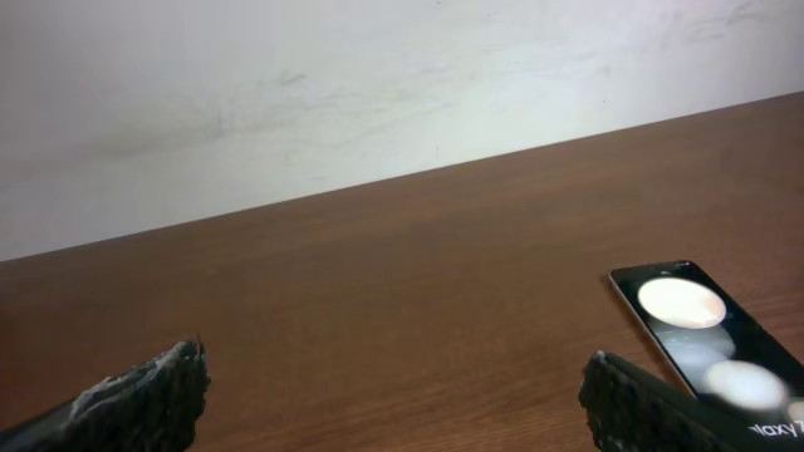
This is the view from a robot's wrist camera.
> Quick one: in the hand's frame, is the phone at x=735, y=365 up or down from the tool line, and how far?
12.3 cm down
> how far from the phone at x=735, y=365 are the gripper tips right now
About 27.6 cm
